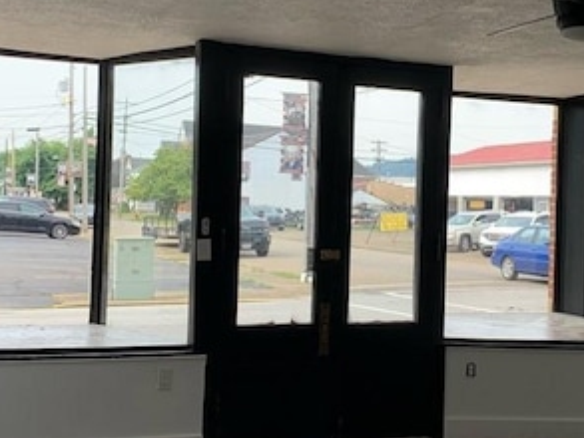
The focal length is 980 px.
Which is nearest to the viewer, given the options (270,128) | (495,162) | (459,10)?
(459,10)

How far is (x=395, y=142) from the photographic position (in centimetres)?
571

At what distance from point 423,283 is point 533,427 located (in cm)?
107

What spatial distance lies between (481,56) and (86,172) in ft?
7.77

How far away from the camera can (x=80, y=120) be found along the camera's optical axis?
5.77m

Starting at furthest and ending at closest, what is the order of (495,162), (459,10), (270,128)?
(495,162) > (270,128) > (459,10)

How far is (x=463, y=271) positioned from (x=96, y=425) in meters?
2.50

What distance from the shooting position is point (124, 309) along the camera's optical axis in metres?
5.73

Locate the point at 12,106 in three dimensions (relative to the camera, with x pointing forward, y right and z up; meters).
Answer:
(5.57, -1.54, 0.62)

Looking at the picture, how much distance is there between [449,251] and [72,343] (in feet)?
7.46

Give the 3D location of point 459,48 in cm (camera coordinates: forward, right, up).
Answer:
(513, 89, 91)

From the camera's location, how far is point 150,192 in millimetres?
5607

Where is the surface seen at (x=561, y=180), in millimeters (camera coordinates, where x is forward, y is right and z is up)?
(6836, 1923, 278)

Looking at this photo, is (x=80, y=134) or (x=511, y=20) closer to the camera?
(x=511, y=20)

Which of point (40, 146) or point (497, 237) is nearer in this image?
point (40, 146)

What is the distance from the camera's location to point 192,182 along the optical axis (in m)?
5.38

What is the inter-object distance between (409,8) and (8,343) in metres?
2.67

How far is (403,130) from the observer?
5.71m

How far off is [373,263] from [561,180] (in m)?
1.93

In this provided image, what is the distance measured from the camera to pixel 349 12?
4.37 meters

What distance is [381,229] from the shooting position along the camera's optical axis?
224 inches

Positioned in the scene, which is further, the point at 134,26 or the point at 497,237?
the point at 497,237

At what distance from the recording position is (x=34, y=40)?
17.3 ft
